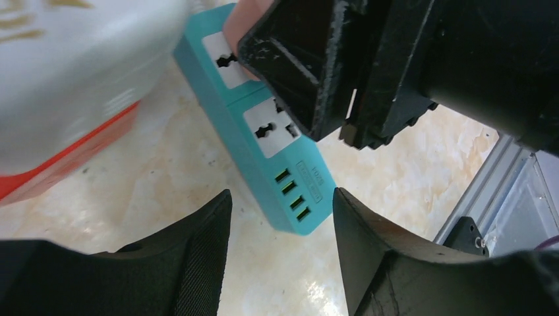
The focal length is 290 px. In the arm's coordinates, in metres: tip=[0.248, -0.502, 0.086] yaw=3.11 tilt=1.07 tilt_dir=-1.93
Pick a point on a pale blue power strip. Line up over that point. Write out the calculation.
Pale blue power strip: pixel (286, 174)
Going straight down, the gripper lands at: (237, 193)
Error right in the picture ≈ 0.025 m
Error up in the picture ≈ 0.013 m
Picture right, in the arm's axes = (cos(yaw), sin(yaw)) = (cos(3.11), sin(3.11)) = (-1.000, 0.032)
Picture up, in the arm's axes = (-sin(yaw), cos(yaw)) = (-0.032, -1.000)
Move = error right * picture right + error up * picture up = 0.025 * (-1.000, 0.032) + 0.013 * (-0.032, -1.000) = (-0.025, -0.012) m
New position = tip + move = (0.248, -0.502) + (-0.025, -0.012) = (0.223, -0.514) m
Distance to move = sqrt((-0.025)^2 + (-0.012)^2) = 0.028 m
Already lined up (within 0.02 m)? 0.028 >= 0.02, so no
